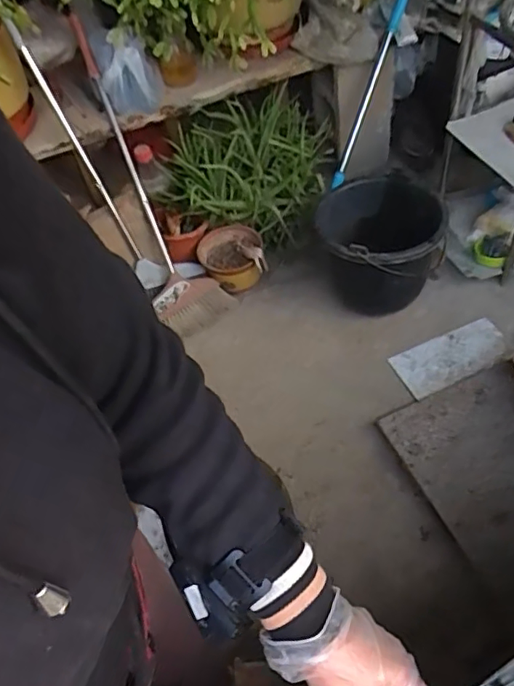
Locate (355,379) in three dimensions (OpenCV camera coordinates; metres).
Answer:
(0.259, 0.110, 1.445)

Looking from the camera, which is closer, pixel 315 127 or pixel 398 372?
pixel 398 372

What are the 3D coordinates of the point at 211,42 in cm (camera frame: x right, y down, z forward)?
(-9.6, -68.0, 148.6)

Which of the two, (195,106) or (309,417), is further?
(195,106)

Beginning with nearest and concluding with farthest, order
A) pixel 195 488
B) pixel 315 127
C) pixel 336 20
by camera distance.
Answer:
pixel 195 488 < pixel 336 20 < pixel 315 127

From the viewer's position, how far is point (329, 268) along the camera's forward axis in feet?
5.460

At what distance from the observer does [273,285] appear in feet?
5.597

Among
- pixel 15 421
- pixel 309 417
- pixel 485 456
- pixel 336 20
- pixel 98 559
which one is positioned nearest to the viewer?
pixel 15 421

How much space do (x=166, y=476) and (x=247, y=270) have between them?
1.288m

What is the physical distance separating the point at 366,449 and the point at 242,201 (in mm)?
774

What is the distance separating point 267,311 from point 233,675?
98.8 cm

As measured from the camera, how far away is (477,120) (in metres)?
1.537

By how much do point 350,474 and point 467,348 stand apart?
1.532ft

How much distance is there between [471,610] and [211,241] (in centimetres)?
115.3

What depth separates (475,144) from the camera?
4.731ft

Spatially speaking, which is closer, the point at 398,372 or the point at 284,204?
the point at 398,372

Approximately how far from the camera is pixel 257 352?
155.2 centimetres

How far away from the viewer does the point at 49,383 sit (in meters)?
0.211

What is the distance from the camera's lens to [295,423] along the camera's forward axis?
4.568ft

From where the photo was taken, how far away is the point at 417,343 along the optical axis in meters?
1.474

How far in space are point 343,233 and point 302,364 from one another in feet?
1.169

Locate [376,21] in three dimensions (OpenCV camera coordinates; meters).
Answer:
(0.328, -0.816, 1.628)

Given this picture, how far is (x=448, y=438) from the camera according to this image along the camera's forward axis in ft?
4.084
